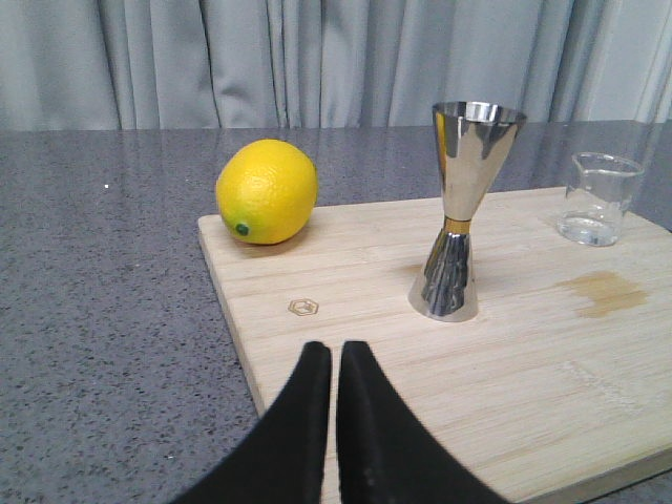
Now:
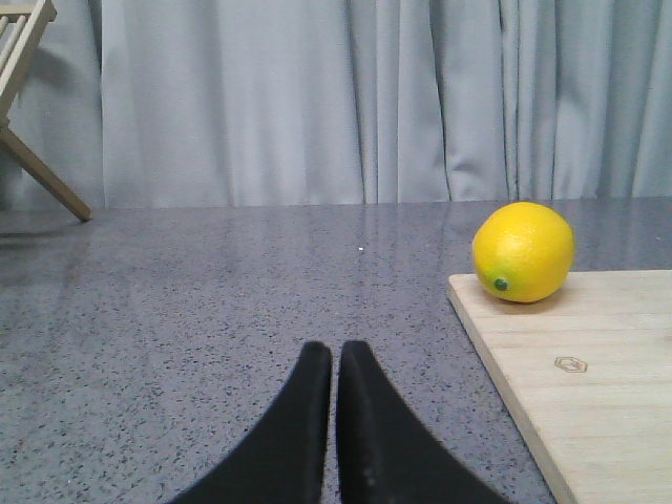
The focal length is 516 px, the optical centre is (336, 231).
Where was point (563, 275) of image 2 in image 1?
[306, 214]
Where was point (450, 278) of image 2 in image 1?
[200, 221]
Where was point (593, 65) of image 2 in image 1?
out of view
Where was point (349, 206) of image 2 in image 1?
[99, 132]
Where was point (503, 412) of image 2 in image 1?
[236, 364]
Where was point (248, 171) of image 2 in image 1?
out of view
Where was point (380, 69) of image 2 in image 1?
out of view
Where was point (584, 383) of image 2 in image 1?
[312, 326]
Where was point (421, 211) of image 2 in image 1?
[186, 140]
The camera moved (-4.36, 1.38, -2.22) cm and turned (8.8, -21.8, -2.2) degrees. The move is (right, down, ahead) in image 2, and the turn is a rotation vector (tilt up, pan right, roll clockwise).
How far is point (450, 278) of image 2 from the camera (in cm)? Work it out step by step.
Match in image 1: (200, 221)
Lens distortion: small
Corrected for the turn = (200, 221) rotated by (-8.8, 21.8, 2.2) degrees = (399, 299)
Shift in x = 399 - 450 = -51 px
Pixels from centre = 399 - 336 = 63 px
Depth = (focal length · move right - pixels from centre · move ahead) / shift = (516 · (-4.36) - 63 · (-2.22)) / (-51) = (-2249.76 - (-139.86)) / (-51) = -2109.9 / (-51) = 41.4 cm
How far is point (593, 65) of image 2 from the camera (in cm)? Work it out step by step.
Match in image 1: out of view, so can't triangulate
Depth by eye ≈ 69.3 cm
